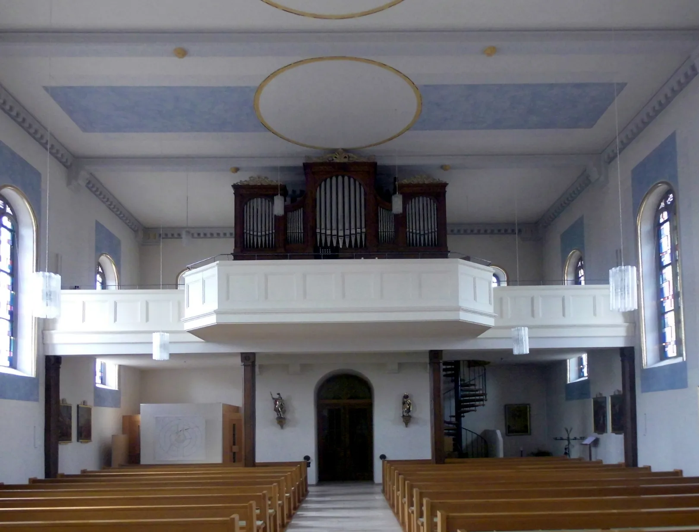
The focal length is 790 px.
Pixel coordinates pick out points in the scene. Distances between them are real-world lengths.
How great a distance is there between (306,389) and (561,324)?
23.9 ft

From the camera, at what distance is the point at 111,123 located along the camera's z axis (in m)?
14.7

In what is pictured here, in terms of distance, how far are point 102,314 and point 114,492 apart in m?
5.23

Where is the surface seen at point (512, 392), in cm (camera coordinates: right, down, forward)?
(456, 353, 2209)

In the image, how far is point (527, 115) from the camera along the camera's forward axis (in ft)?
47.9

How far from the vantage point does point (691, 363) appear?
12.5m

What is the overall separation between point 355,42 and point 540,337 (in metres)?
6.90

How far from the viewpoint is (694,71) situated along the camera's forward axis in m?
12.2

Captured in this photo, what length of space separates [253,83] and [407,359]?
8414 mm

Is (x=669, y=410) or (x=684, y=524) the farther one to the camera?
(x=669, y=410)

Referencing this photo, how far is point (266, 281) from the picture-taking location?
13734mm

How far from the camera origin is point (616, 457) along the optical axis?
16.5 meters

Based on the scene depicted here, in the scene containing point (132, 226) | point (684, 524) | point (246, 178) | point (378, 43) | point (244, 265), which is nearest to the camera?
point (684, 524)

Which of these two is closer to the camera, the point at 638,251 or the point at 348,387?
the point at 638,251

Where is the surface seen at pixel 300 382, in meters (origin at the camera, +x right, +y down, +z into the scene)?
(-1.24, 2.93, 19.94)

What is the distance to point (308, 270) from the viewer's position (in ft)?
45.4

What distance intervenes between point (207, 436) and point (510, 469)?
7.47 m

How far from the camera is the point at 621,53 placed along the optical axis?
11820 mm

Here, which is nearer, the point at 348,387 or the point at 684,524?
the point at 684,524

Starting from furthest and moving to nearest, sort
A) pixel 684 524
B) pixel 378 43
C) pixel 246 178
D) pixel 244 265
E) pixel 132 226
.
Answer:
1. pixel 132 226
2. pixel 246 178
3. pixel 244 265
4. pixel 378 43
5. pixel 684 524

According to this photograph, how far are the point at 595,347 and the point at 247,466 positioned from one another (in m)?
7.14

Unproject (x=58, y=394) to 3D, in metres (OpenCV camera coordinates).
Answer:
(-5.48, 2.41, 14.86)

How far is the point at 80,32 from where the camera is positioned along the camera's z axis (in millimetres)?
11297
